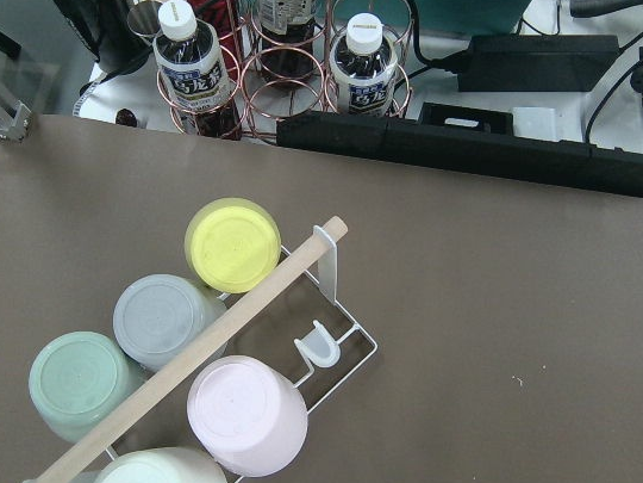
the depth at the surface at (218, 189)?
about 54.5 cm

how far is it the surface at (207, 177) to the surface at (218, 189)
about 1.7 cm

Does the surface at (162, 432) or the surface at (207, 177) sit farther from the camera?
the surface at (207, 177)

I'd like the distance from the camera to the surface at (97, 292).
about 50.8 cm

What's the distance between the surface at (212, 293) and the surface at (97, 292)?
about 18.0 cm

